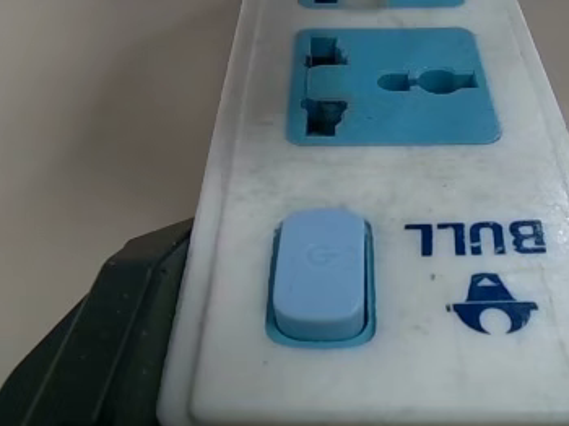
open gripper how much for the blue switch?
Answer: 1.2 centimeters
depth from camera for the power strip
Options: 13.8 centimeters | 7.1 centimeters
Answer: 7.1 centimeters
